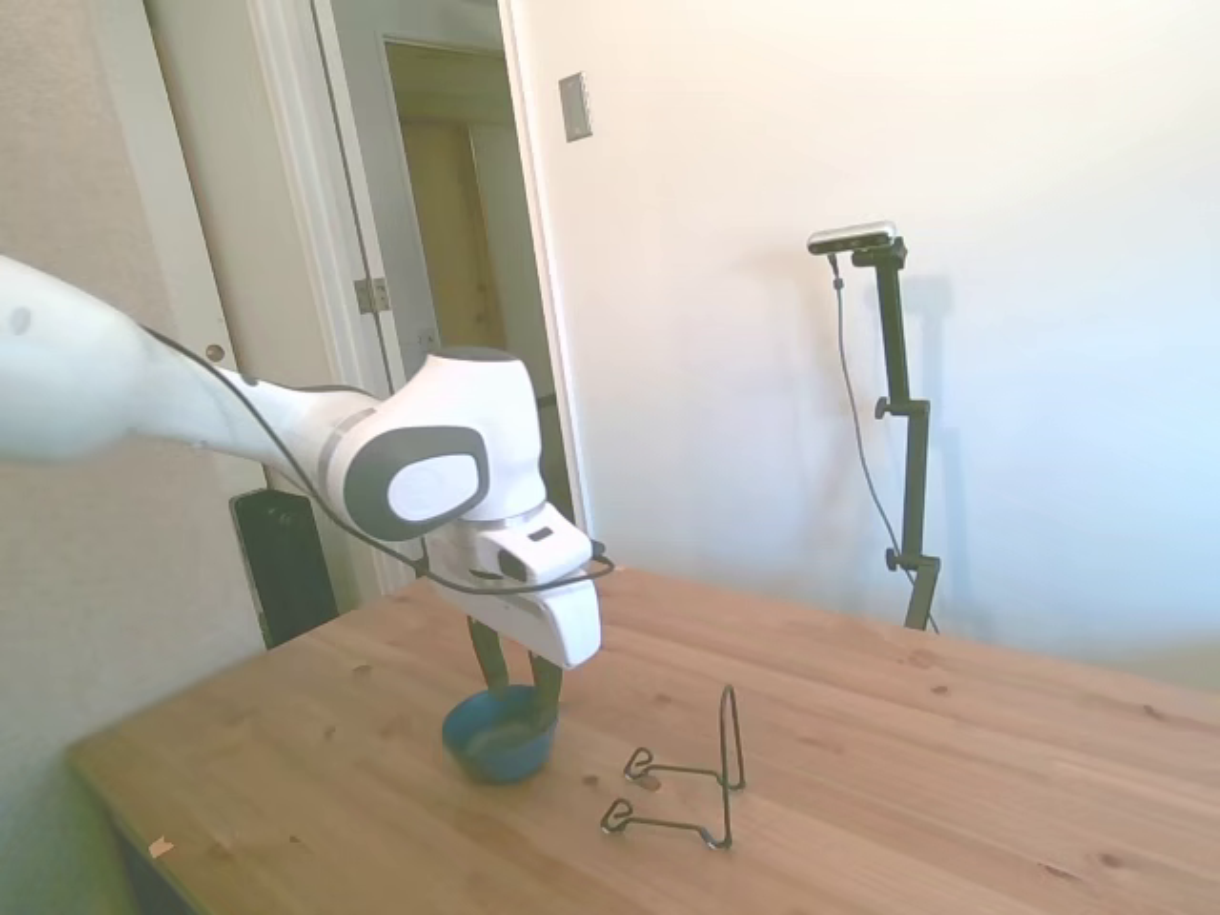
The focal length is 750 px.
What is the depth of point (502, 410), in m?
0.57
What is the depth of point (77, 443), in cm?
40.6
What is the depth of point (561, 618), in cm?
58.8
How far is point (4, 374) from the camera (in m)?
0.37
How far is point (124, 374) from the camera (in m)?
0.41
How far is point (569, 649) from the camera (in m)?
0.60
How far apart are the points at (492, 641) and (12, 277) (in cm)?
46.4
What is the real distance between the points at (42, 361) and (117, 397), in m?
0.04
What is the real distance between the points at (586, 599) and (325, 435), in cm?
23.9
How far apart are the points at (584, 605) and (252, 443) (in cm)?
28.5
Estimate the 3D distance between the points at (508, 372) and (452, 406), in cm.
5.2
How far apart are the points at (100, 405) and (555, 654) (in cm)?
36.7
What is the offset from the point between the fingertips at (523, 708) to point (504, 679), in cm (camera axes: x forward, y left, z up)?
1.4, 2.0, 2.3
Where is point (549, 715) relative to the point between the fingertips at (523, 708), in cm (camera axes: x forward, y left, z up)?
-2.8, -2.8, 0.2
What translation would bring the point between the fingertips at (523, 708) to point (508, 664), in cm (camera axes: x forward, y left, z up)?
1.4, 1.6, 3.8
